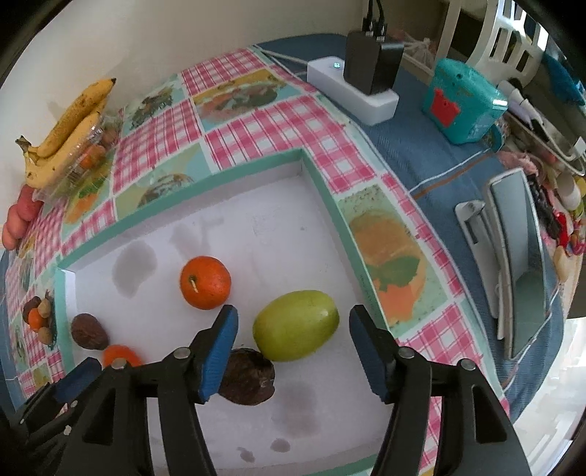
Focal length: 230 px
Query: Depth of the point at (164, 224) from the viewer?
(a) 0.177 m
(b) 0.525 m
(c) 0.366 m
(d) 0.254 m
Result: a
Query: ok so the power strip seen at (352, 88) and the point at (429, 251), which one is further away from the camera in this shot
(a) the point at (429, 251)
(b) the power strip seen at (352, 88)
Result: b
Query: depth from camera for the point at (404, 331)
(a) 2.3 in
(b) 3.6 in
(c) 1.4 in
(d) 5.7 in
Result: d
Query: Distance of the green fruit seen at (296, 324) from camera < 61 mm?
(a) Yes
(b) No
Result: b
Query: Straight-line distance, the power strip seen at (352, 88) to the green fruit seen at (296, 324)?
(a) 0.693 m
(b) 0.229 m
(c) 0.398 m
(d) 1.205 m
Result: b
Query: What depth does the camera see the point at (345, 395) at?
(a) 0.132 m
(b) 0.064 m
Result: a
